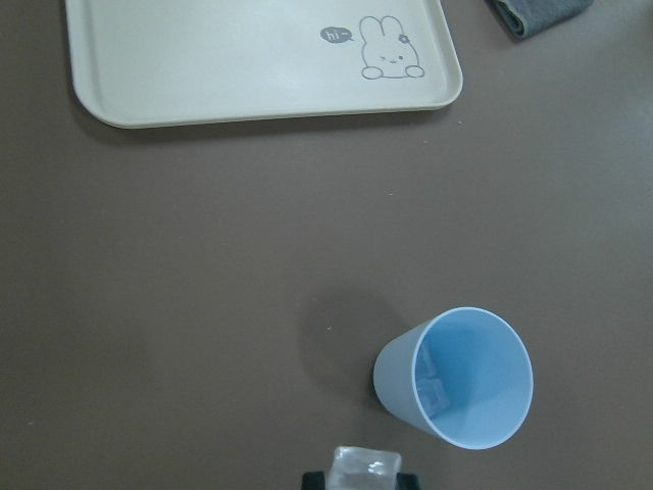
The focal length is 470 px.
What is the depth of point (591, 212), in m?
0.430
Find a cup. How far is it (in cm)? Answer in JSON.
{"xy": [454, 377], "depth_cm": 32.4}
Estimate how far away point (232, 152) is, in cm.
34.7
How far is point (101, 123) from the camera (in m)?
0.326
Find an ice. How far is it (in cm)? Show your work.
Pixel: (359, 469)
Endpoints: (332, 468), (399, 468)
Apparent size = 399 − 332 = 67 px
Actual size ≈ 2.4 cm
Depth = focal length × actual size ÷ apparent size = 470 × 2.4 ÷ 67 = 16.8 cm
